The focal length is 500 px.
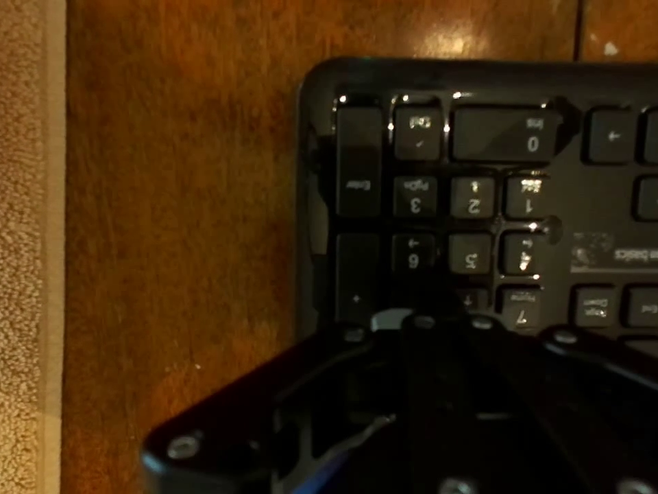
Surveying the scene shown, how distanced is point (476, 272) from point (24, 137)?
0.516 feet

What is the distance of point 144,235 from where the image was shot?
18.2 centimetres

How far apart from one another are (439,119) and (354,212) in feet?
0.13

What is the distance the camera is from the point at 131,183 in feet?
0.58

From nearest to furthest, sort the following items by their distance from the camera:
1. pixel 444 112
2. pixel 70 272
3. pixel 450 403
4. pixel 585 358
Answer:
pixel 450 403 → pixel 585 358 → pixel 444 112 → pixel 70 272

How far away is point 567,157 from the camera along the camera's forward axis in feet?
0.55

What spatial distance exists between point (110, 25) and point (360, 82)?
84 millimetres

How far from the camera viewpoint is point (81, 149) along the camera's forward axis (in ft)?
0.57

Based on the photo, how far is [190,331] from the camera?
19.2cm

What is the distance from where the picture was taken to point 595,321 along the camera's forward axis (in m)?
0.17

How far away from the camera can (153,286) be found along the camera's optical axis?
187 millimetres

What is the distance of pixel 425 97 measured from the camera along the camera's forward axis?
0.16 m

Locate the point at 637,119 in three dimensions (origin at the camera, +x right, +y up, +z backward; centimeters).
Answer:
(10.2, 4.2, -16.7)

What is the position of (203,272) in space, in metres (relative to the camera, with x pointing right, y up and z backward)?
(-0.046, -0.010, -0.186)

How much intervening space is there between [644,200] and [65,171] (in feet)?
0.65

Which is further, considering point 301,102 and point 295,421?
point 301,102

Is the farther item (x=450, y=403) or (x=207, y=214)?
(x=207, y=214)

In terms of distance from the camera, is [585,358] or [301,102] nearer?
[585,358]

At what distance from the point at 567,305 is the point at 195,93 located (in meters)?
0.15

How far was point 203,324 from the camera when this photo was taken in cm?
19.1

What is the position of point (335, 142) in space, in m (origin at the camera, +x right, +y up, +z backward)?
(0.002, 0.034, -0.161)

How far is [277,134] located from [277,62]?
0.02m

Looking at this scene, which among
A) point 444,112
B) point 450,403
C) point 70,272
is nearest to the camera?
point 450,403
